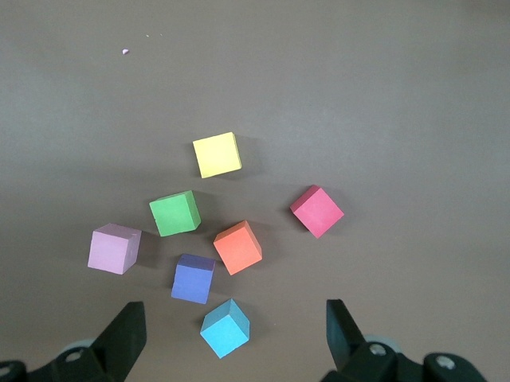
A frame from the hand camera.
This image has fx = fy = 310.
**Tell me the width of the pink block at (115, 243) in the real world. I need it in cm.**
Around 7.8 cm across.

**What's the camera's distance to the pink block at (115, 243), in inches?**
It's about 19.5 in away.

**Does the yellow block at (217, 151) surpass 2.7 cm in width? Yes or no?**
yes

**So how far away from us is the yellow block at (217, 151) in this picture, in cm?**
Approximately 48.2 cm.

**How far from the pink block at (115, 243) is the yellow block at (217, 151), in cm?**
The distance is about 22.1 cm.

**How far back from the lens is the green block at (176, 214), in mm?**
493 mm, roughly.

